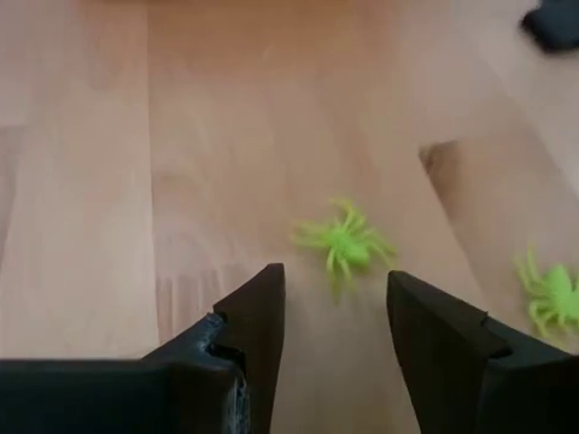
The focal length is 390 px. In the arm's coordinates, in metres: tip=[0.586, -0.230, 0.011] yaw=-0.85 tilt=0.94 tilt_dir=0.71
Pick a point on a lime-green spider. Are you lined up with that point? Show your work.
Lime-green spider: pixel (344, 245)
Going straight down, the gripper lands at: (334, 289)
Error right in the image ≈ 0.003 m
Error up in the image ≈ 0.013 m
Image right, in the arm's axes = (cos(yaw), sin(yaw)) = (cos(-0.85), sin(-0.85)) = (0.660, -0.751)
Image up, in the arm's axes = (-sin(yaw), cos(yaw)) = (0.751, 0.660)
Move = error right * image right + error up * image up = 0.003 * (0.660, -0.751) + 0.013 * (0.751, 0.660) = (0.012, 0.006) m
New position = tip + move = (0.586, -0.230) + (0.012, 0.006) = (0.598, -0.224) m
Distance to move = sqrt(0.012^2 + 0.006^2) = 0.013 m
Lined up (within 0.02 m)? 0.013 < 0.02, so yes
